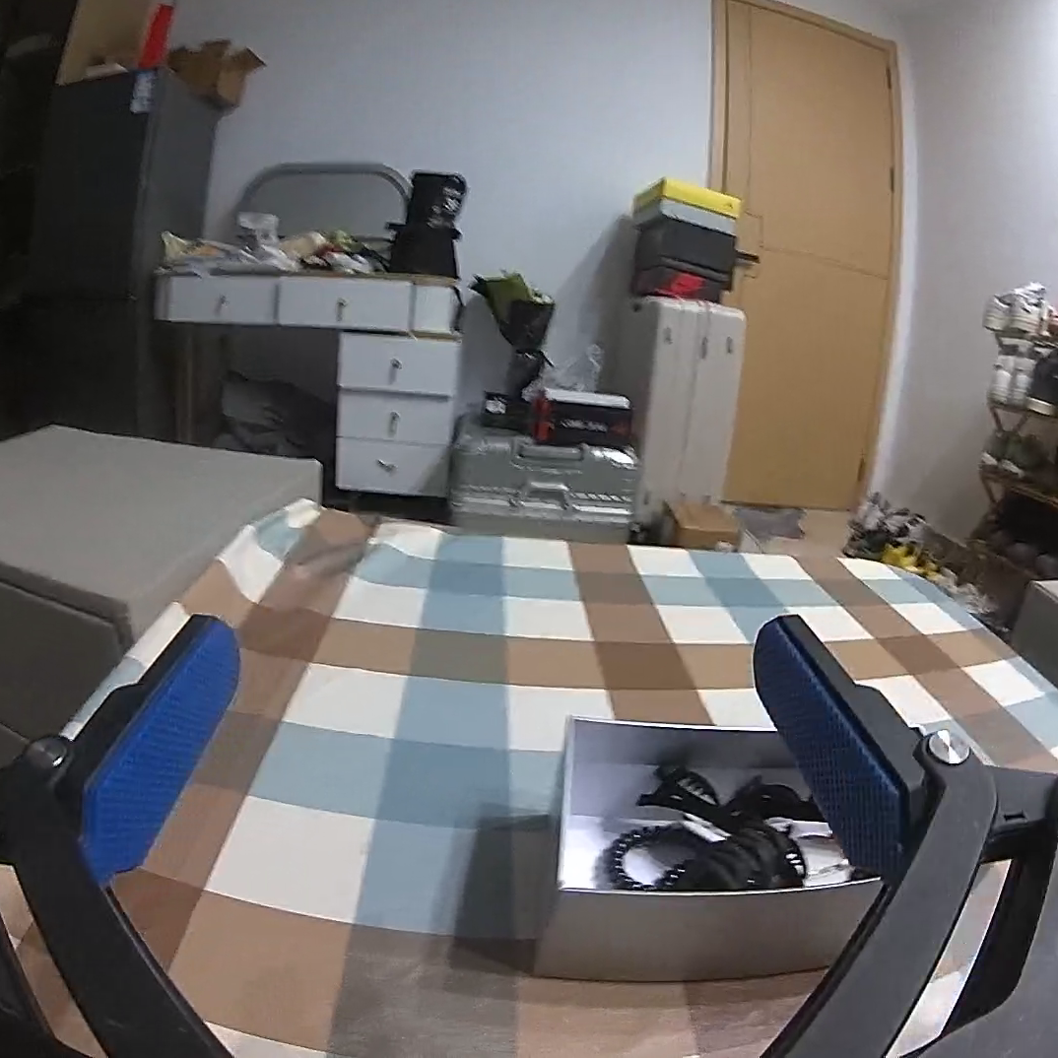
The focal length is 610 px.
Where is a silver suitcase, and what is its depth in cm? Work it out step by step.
Location: (518, 486)
Edges: (450, 473), (634, 503)
Size in the image = sqrt((634 - 450)**2 + (503 - 473)**2) = 186 px
Physical size ~ 47.7 cm
Distance from the camera = focal length * physical size / size in the image = 610 * 47.7 / 186 = 156.4 cm
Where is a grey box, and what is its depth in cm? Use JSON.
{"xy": [600, 935], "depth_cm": 14.7}
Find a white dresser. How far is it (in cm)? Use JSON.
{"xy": [392, 321], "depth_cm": 165.2}
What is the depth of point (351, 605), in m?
0.444
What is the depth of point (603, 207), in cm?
203.3
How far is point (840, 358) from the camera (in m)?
2.159
